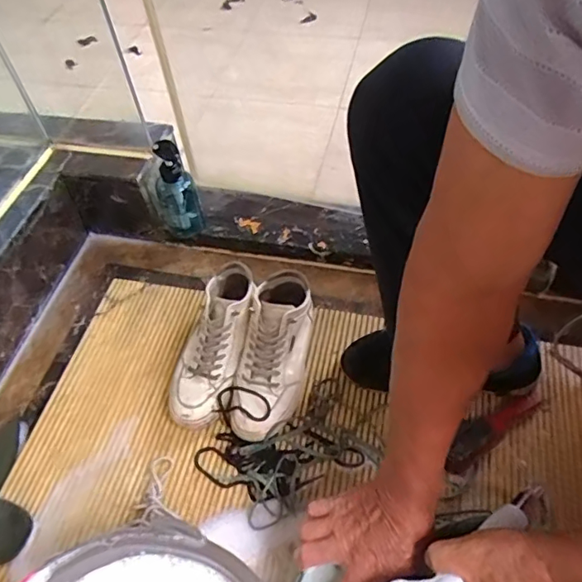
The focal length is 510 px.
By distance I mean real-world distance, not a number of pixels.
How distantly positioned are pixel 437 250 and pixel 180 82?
1.04 meters

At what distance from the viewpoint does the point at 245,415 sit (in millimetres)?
686

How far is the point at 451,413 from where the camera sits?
1.449ft

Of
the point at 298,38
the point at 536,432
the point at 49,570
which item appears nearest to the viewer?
the point at 49,570

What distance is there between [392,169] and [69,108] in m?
1.06

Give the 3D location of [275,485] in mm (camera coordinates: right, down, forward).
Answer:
(-20, 251, 657)

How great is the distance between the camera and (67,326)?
878mm

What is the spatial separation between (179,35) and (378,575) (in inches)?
51.01

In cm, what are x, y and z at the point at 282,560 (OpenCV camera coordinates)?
(-1.0, 32.1, 60.6)

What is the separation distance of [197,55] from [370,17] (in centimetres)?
50.7

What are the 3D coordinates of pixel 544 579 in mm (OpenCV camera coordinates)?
(210, 239, 422)

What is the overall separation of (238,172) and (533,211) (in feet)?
2.61

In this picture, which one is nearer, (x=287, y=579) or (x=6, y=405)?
(x=287, y=579)

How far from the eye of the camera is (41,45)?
138.1 cm

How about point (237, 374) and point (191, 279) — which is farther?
point (191, 279)

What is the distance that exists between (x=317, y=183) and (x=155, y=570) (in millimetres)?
741

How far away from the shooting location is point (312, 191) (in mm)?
1014

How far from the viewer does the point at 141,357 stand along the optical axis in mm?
801

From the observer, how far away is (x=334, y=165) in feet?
3.43

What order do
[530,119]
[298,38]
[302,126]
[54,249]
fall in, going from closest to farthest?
1. [530,119]
2. [54,249]
3. [302,126]
4. [298,38]

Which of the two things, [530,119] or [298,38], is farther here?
[298,38]

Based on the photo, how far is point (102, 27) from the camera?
134.4cm

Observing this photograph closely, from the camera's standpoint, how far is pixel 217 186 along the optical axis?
40.21 inches
